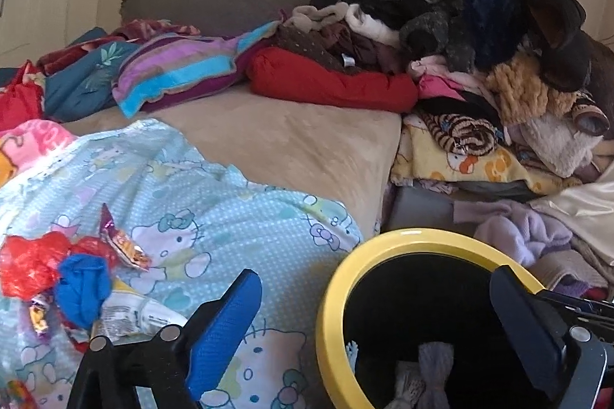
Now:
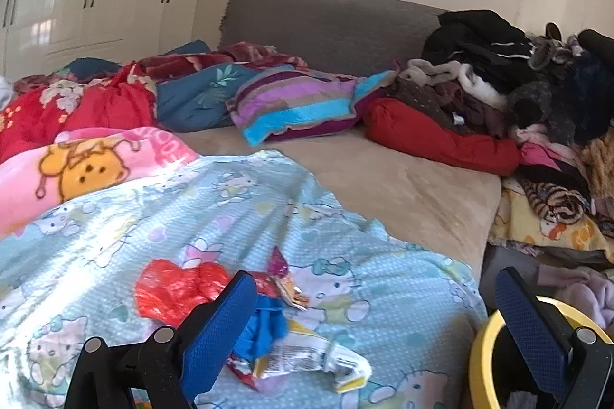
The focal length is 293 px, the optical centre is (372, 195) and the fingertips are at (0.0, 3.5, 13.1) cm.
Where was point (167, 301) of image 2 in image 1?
[16, 275]
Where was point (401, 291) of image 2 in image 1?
[246, 237]
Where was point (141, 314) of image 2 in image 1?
[4, 293]
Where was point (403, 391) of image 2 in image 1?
[240, 356]
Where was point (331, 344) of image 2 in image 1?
[144, 301]
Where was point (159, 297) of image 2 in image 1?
[11, 271]
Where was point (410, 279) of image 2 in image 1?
[259, 222]
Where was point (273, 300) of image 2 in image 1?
[98, 259]
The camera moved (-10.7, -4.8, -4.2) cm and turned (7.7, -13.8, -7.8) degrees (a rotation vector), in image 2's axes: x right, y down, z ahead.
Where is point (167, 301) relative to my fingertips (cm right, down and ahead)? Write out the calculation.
Match in image 1: (16, 275)
Lens distortion: too large to triangulate
Estimated depth ≈ 19.9 cm
Right of the camera ≈ -18.1 cm
Down from the camera ≈ 9.4 cm
Offset = (right, down, depth) − fingertips = (-18.1, 9.4, 19.9) − (0.0, 3.5, 13.1) = (-18.1, 5.9, 6.8) cm
Between the fingers? no
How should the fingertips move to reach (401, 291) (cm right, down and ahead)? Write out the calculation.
Match in image 1: (246, 237)
Lens distortion: too large to triangulate
Estimated depth ≈ 35.3 cm
Right of the camera ≈ 3.8 cm
Down from the camera ≈ 12.1 cm
Offset = (right, down, depth) − fingertips = (3.8, 12.1, 35.3) − (0.0, 3.5, 13.1) = (3.8, 8.6, 22.2) cm
Between the fingers? no
